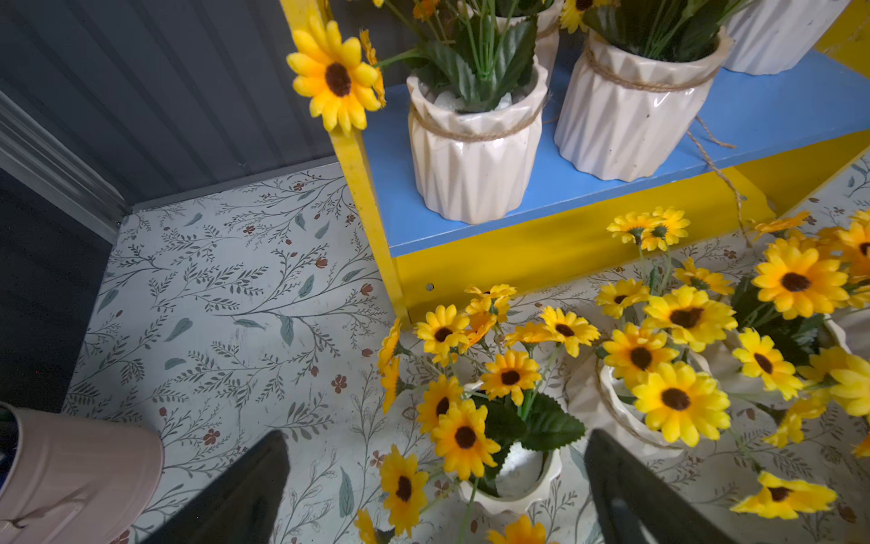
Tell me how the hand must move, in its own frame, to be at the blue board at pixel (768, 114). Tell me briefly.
Go 30.4cm to the right, 8.3cm up and 24.5cm forward.
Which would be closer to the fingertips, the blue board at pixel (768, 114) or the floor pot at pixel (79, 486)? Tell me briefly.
The answer is the floor pot.
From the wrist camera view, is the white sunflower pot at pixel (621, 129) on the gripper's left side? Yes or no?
no
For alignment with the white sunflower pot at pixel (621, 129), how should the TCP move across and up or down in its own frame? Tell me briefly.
Shift 13.0cm to the right and 7.5cm up.
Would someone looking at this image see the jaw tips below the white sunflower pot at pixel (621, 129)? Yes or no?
Yes.
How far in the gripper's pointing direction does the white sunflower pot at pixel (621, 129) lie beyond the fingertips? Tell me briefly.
The white sunflower pot at pixel (621, 129) is 16.9cm ahead.
